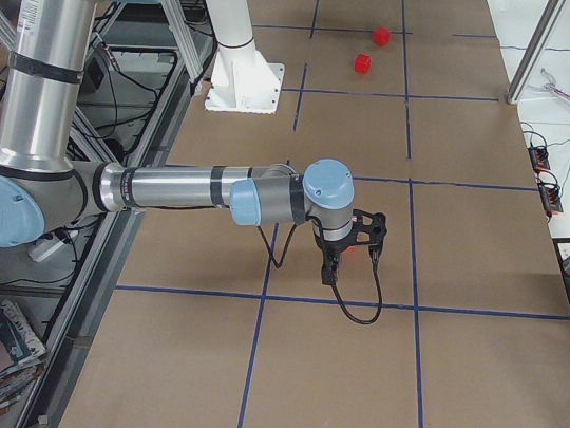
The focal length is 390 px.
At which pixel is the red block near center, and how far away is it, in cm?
(362, 62), 151.8 cm
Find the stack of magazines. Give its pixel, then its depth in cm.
(22, 354), 152.8 cm
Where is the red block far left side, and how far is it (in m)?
(381, 35), 1.620 m
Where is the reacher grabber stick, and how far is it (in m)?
(551, 86), 1.645 m
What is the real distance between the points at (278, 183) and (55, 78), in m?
0.349
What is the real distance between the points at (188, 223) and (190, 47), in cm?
61.8
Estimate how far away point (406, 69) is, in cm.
155.8
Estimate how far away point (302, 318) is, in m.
0.990
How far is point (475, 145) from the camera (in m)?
1.329
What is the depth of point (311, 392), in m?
0.895
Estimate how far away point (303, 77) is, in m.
1.525
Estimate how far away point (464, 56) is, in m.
1.611
